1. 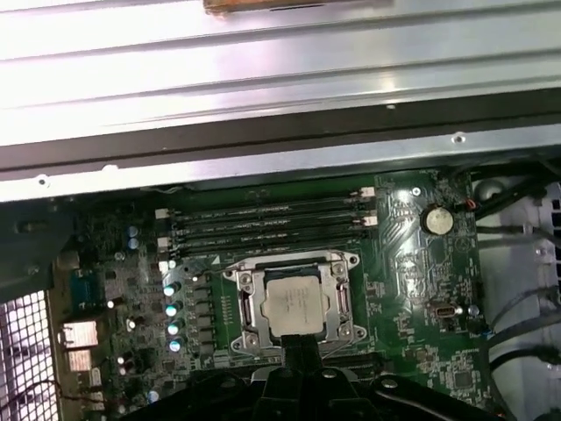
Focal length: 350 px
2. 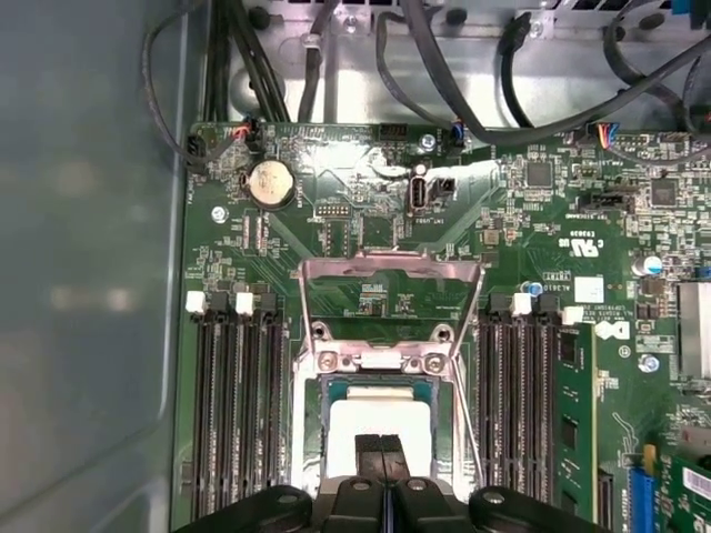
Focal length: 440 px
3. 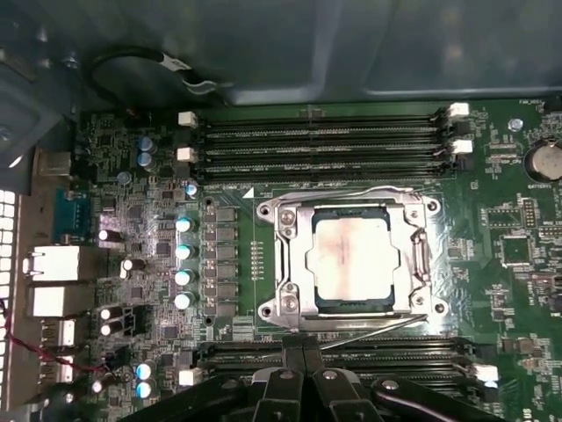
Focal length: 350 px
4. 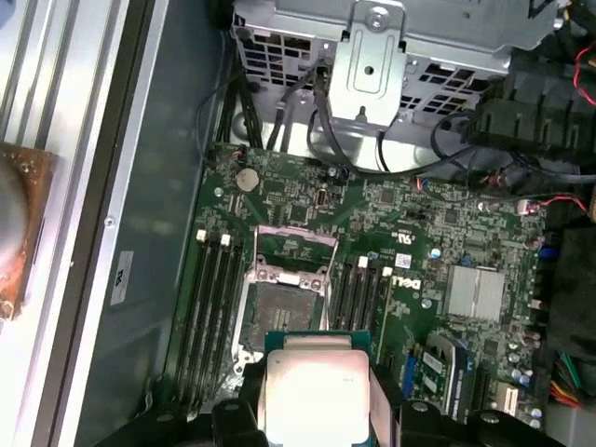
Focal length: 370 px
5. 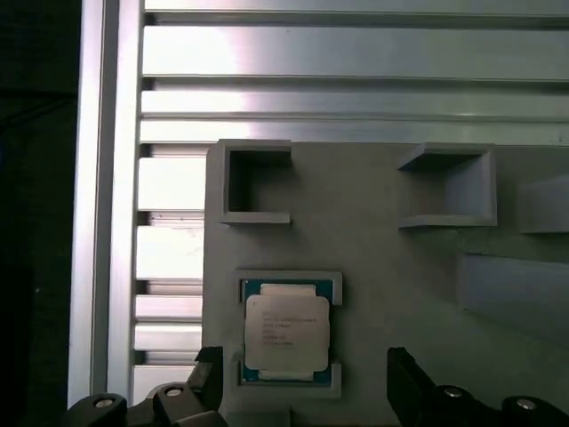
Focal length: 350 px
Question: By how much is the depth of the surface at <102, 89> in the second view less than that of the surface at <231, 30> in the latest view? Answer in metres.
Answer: 0.070m

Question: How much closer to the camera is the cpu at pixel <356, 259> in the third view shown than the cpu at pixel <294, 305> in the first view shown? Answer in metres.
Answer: 0.069m

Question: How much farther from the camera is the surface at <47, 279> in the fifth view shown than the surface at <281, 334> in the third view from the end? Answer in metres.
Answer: 0.848m

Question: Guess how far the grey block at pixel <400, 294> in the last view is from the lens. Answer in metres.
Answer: 0.195m

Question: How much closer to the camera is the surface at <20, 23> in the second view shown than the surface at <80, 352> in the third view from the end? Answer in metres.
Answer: 0.076m

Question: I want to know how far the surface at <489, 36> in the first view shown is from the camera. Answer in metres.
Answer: 0.285m

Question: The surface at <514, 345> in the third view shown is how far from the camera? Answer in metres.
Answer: 0.185m

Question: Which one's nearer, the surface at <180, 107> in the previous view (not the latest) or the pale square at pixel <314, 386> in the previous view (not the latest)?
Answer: The pale square at pixel <314, 386> in the previous view (not the latest)

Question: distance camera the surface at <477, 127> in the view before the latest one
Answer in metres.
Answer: 0.260m

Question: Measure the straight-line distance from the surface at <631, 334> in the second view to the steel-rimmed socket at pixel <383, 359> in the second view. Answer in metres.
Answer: 0.113m

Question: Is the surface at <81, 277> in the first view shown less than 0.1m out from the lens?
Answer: Nope

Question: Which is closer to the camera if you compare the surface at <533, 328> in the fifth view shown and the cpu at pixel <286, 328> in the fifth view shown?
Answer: The surface at <533, 328> in the fifth view shown

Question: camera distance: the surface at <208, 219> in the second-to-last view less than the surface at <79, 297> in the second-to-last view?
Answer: Nope

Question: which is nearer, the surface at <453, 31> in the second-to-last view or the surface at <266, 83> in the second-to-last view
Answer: The surface at <453, 31> in the second-to-last view

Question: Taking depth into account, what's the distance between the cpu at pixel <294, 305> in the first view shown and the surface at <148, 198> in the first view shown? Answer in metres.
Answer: 0.136m

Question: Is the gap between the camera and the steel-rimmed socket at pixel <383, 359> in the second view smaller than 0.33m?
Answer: Yep

